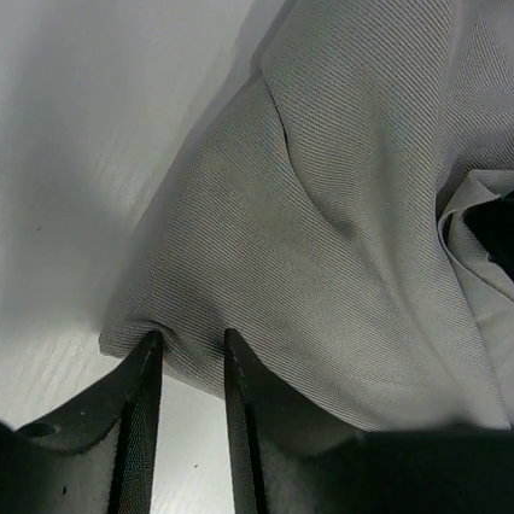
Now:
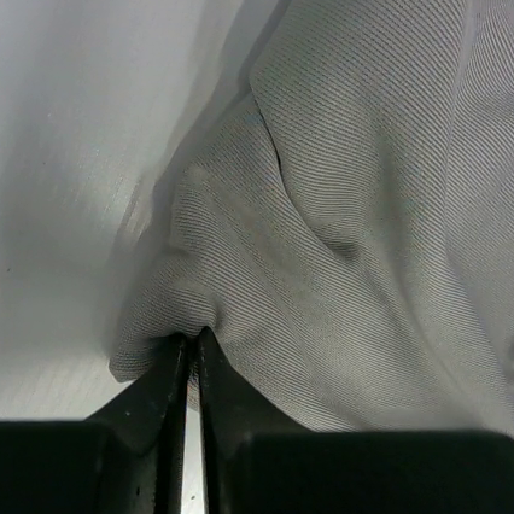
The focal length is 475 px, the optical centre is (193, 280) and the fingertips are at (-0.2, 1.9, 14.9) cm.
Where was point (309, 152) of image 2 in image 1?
[313, 129]
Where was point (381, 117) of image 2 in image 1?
[378, 101]
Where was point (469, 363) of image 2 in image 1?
[456, 343]
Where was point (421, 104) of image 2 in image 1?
[414, 90]
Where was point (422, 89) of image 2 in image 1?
[415, 77]
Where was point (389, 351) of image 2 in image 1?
[380, 327]
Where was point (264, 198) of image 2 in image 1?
[271, 173]
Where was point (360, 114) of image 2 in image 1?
[359, 96]
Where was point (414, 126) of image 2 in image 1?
[407, 110]
